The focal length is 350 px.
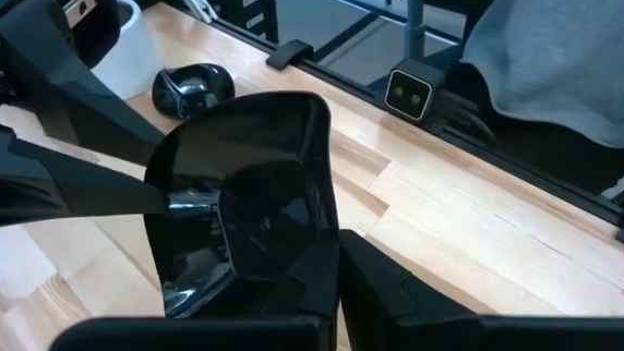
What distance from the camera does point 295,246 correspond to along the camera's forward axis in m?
0.117

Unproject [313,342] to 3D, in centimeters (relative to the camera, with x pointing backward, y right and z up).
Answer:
(-3.5, 0.0, -1.7)

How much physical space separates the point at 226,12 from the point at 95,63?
49.5 cm

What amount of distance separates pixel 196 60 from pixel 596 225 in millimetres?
452

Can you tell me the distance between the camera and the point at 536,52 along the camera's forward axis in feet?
1.887

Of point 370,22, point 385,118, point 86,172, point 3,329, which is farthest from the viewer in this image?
point 370,22

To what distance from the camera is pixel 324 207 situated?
11.2 cm

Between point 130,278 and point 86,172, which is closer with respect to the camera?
point 86,172

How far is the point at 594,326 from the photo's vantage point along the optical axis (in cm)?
3.5

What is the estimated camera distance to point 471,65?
682 mm

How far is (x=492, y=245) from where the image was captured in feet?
0.933

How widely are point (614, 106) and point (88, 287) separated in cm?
73.0

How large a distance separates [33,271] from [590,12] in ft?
2.387

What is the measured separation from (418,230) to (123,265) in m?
0.243

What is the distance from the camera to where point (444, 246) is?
285 millimetres

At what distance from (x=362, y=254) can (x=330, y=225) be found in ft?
0.086

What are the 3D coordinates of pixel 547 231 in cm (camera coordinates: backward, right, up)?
(-29.1, 19.4, -4.7)

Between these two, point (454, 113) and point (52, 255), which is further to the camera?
point (454, 113)

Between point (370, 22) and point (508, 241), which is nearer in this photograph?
point (508, 241)

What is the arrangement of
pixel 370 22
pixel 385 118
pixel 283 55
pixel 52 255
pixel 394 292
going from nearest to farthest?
pixel 394 292 < pixel 52 255 < pixel 385 118 < pixel 283 55 < pixel 370 22

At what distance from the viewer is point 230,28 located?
0.490 metres

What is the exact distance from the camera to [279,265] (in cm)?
12.0

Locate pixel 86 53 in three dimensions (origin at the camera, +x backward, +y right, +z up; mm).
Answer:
(-185, -119, 64)
